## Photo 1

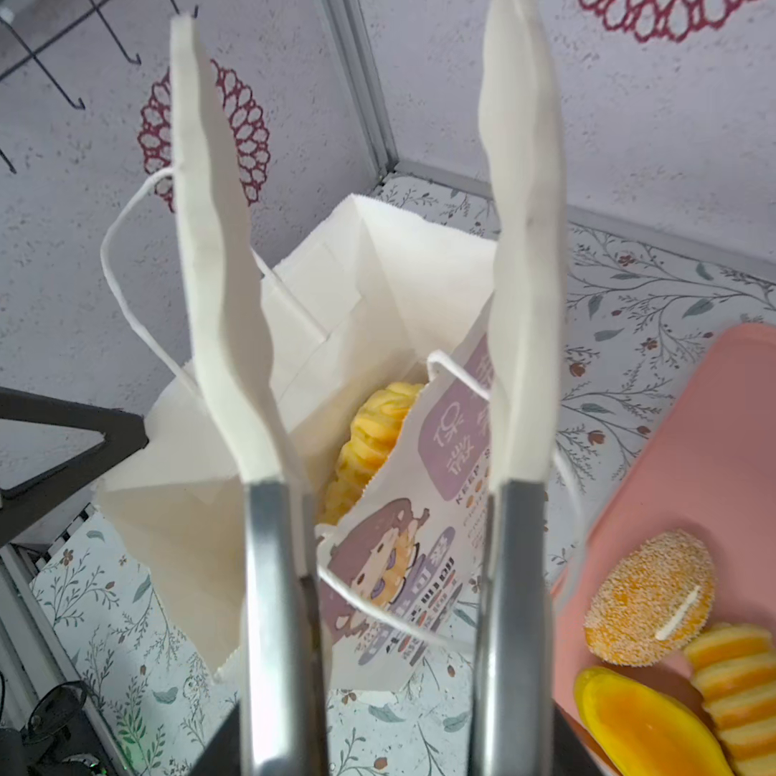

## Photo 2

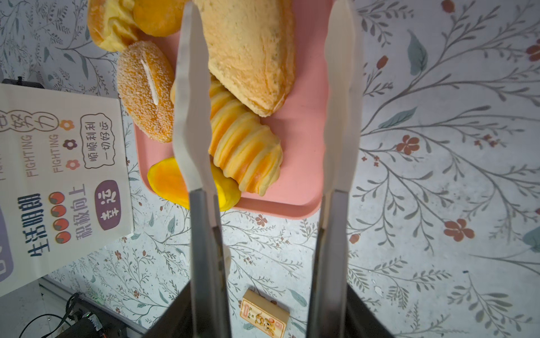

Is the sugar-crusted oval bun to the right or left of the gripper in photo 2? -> left
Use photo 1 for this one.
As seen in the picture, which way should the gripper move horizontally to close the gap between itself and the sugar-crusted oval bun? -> right
